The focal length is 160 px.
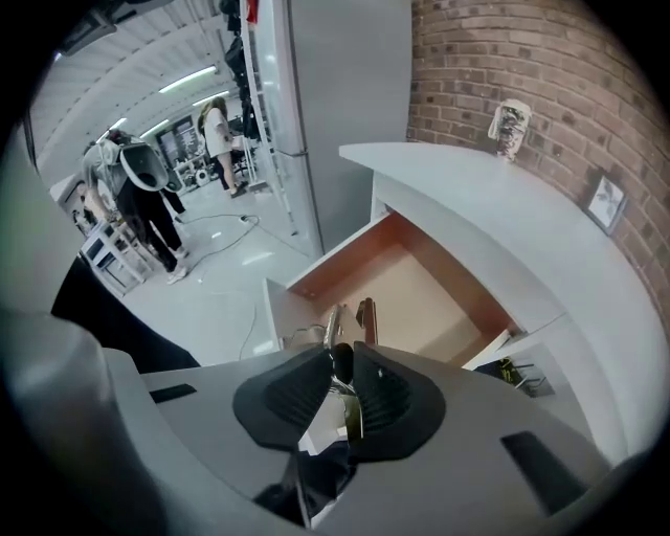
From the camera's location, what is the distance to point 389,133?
0.547 meters

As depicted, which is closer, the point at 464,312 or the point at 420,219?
the point at 420,219

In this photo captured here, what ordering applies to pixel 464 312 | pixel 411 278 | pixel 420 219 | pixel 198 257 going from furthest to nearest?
pixel 198 257, pixel 411 278, pixel 464 312, pixel 420 219

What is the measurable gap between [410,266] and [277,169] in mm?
963

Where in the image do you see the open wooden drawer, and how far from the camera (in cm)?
(419, 289), 30.1 cm

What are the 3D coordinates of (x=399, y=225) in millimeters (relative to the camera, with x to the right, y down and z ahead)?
(120, -86, 319)

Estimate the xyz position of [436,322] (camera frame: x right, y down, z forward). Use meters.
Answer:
(0.173, 0.106, 0.259)

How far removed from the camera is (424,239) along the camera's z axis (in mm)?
274

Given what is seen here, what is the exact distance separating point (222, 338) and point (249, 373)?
98.6cm

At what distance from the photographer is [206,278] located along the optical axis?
39.54 inches

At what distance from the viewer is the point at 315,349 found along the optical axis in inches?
3.76

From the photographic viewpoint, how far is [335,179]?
23.58 inches

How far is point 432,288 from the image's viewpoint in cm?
28.8

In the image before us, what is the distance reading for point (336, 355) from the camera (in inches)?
3.91

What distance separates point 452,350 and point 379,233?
26.3 cm

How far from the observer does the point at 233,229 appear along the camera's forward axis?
138.3 centimetres

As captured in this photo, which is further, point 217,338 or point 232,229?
point 232,229

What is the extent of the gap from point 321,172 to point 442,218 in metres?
0.531
